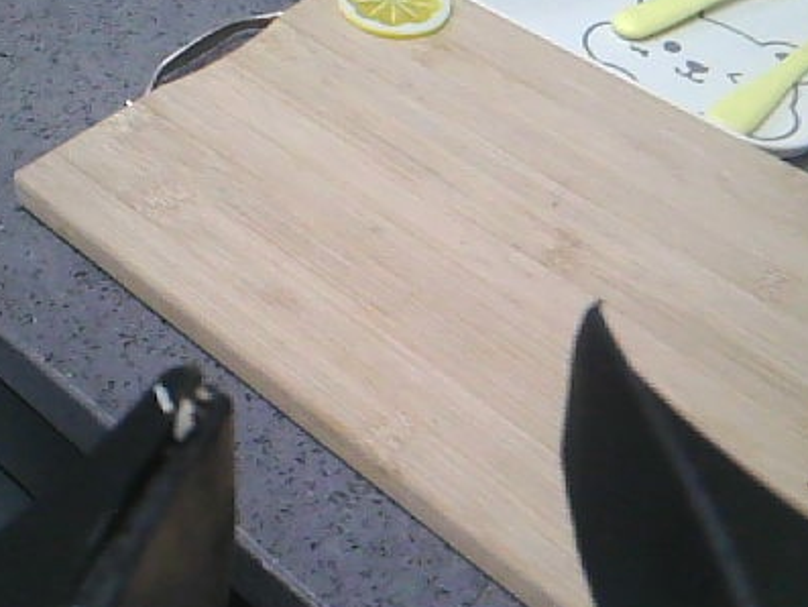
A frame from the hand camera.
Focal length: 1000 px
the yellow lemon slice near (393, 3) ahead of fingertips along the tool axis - 400 mm.
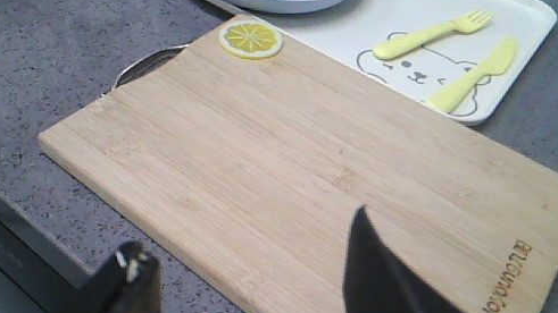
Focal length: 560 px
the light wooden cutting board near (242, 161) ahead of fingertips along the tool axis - 266 mm.
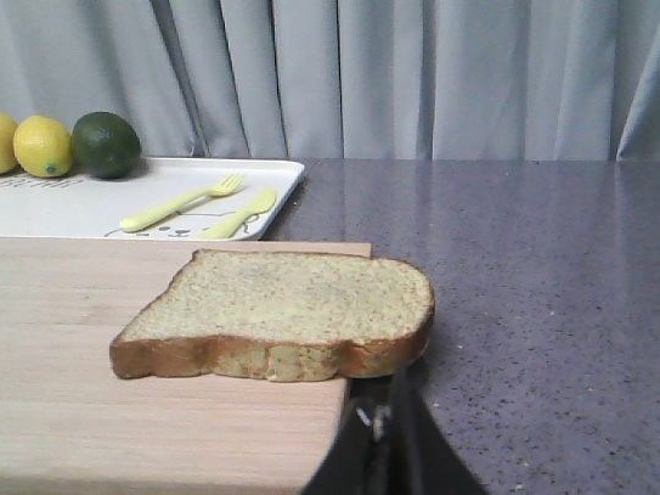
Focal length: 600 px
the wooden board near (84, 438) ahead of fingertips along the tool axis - 97 mm.
